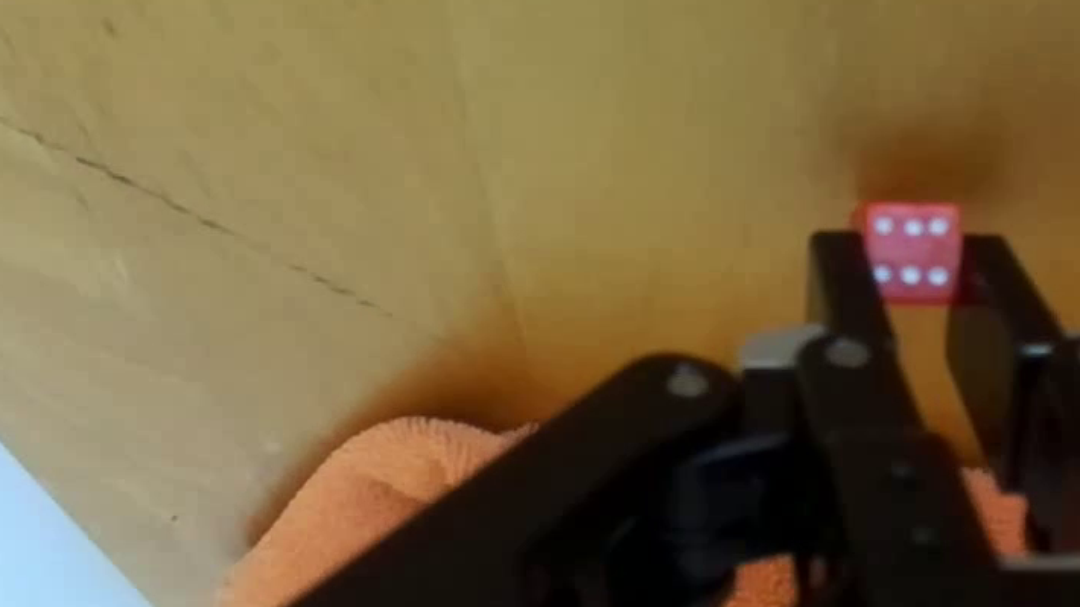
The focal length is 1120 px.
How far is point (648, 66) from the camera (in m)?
0.165
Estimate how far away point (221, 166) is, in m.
0.193
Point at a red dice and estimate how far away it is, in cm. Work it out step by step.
Location: (925, 251)
Opposite edges: (907, 304), (910, 202)
Size in the image = √((910 − 907)² + (304 − 202)²) = 102 px
Actual size ≈ 1.6 cm
Depth = focal length × actual size / size in the image = 1120 × 1.6 / 102 = 17.6 cm
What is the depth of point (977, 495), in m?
0.221
